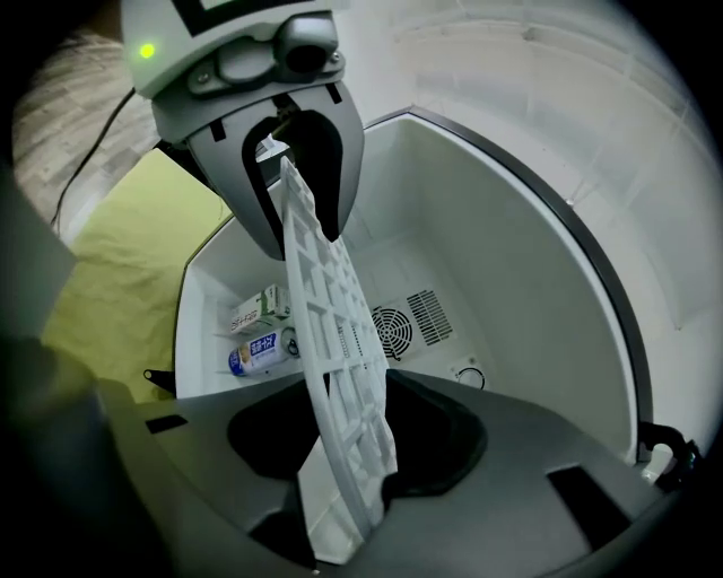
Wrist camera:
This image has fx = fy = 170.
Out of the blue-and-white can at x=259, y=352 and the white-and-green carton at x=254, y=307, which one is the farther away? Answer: The farther one is the white-and-green carton.
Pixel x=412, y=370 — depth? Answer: 25cm or so.
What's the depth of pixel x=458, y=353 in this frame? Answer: 24cm from the camera.
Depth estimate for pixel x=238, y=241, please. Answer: 23cm from the camera.
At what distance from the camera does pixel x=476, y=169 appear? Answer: The camera is 11cm from pixel x=476, y=169.
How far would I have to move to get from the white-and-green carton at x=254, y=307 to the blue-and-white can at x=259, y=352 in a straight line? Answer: Just about 8cm.
